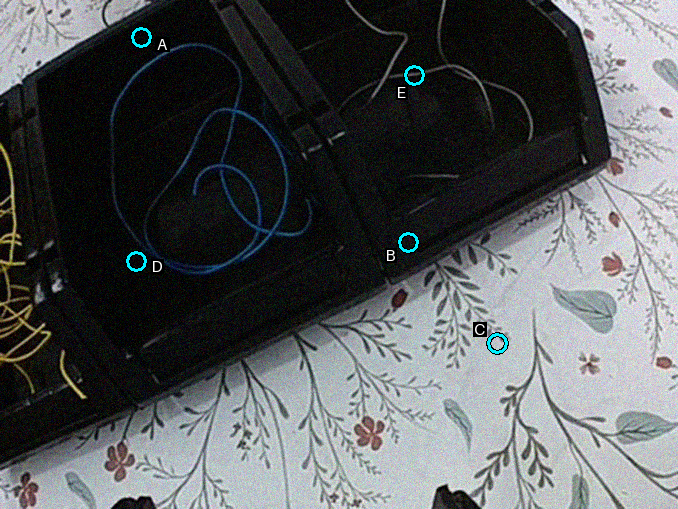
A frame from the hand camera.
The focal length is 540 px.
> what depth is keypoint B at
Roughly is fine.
about 22 cm
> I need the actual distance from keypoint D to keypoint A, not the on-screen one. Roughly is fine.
about 12 cm
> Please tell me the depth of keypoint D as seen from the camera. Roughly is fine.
about 27 cm
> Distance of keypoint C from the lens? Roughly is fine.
about 23 cm
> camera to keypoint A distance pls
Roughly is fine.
about 25 cm
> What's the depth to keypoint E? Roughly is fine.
about 29 cm
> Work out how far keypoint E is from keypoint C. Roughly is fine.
about 15 cm
